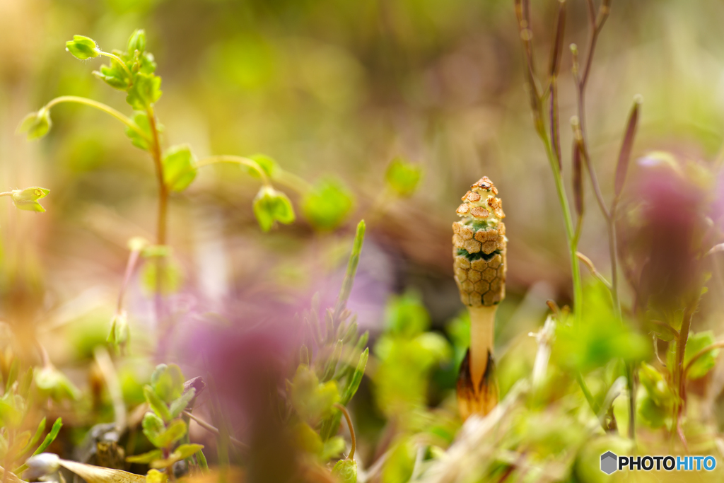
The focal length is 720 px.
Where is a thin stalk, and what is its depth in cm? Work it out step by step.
Position in the image: (159, 214)
Edges: (153, 108), (161, 351)
Span in the image = √((161 - 153)² + (351 - 108)²) = 243 px
Real span ≈ 5.6 cm
Distance from the camera = focal length × real span / span in the image = 720 × 5.6 / 243 = 16.6 cm
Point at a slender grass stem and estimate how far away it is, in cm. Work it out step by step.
Position in the image: (568, 228)
Edges: (543, 131), (579, 322)
Span in the image = √((579 - 543)² + (322 - 131)²) = 194 px
Real span ≈ 4.0 cm
Distance from the camera = focal length × real span / span in the image = 720 × 4.0 / 194 = 14.8 cm
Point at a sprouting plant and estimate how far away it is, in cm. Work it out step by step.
Position in the image: (162, 158)
Edges: (67, 42), (263, 230)
Span in the image = √((263 - 67)² + (230 - 42)²) = 272 px
Real span ≈ 5.8 cm
Distance from the camera = focal length × real span / span in the image = 720 × 5.8 / 272 = 15.4 cm
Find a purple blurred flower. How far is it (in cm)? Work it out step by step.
Position in the image: (668, 230)
Edges: (668, 155), (668, 308)
Span in the image = 308 - 155 = 153 px
Real span ≈ 3.1 cm
Distance from the camera = focal length × real span / span in the image = 720 × 3.1 / 153 = 14.6 cm
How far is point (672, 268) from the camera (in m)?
0.139
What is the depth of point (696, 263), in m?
0.139
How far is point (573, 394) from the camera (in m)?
0.166
